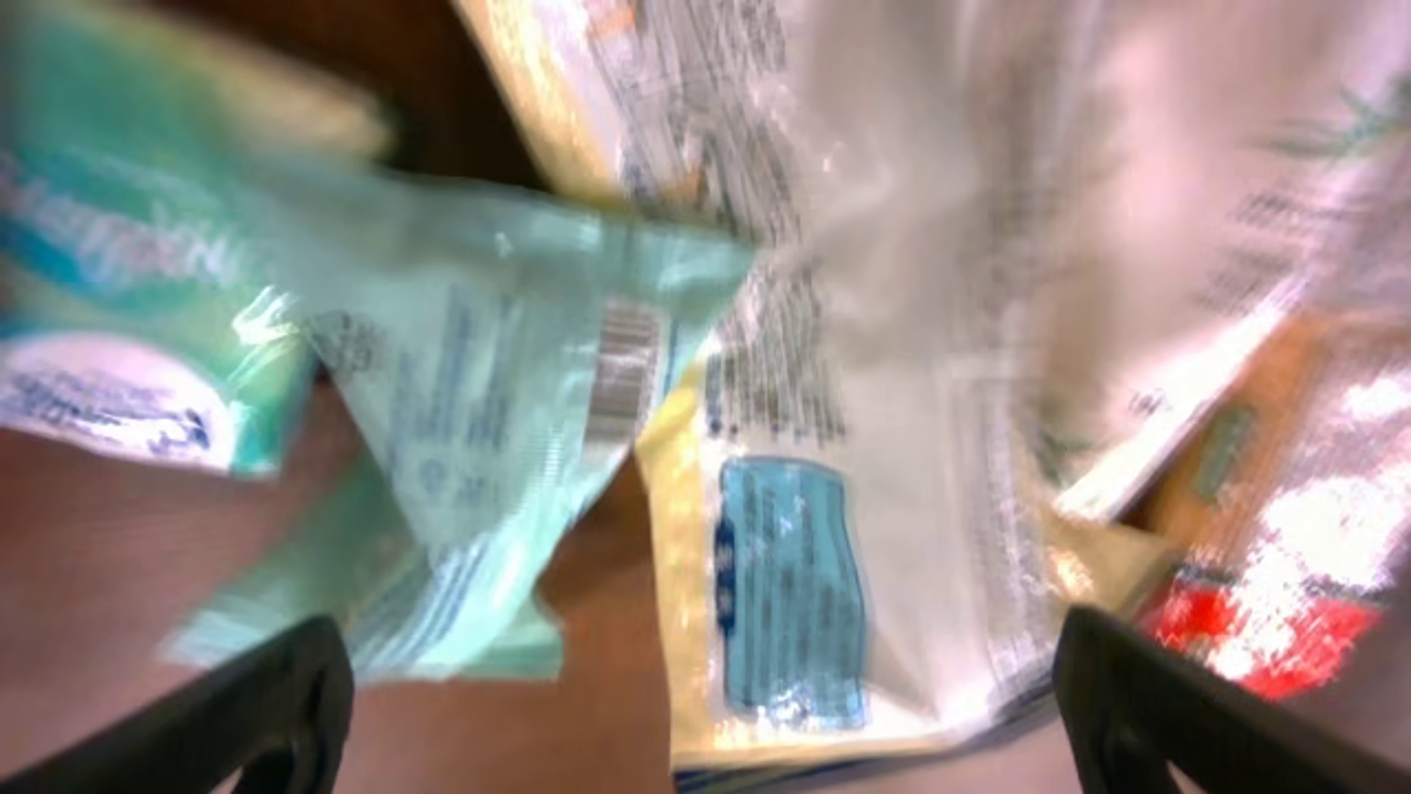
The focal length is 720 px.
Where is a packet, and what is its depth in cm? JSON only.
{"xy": [508, 312], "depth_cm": 11.7}
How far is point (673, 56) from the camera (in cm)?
12.3
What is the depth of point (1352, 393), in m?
0.191
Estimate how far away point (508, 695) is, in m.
0.212
